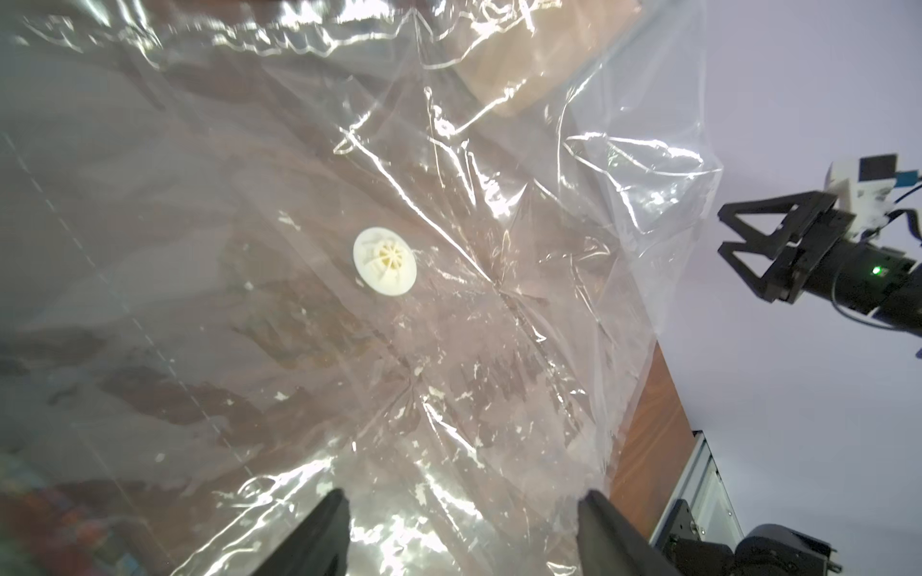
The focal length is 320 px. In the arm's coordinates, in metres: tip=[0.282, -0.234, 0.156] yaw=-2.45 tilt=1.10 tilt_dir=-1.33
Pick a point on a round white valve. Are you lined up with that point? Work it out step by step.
Round white valve: pixel (382, 255)
Spot straight below the gripper: (312, 475)
Error right in the image: about 0.021 m
Error up in the image: about 0.142 m
Image right, in the arm's axes = (cos(yaw), sin(yaw)) = (cos(-2.45), sin(-2.45)) = (-0.770, -0.638)
Image up, in the arm's axes = (-sin(yaw), cos(yaw)) = (0.638, -0.770)
Move = error right * image right + error up * image up = 0.021 * (-0.770, -0.638) + 0.142 * (0.638, -0.770) = (0.074, -0.123) m
Goal = tip + move = (0.282, -0.234) + (0.074, -0.123) = (0.356, -0.357) m
Length of the move = sqrt(0.074^2 + (-0.123)^2) = 0.144 m
Lined up (within 0.02 m)? 0.144 >= 0.02, so no
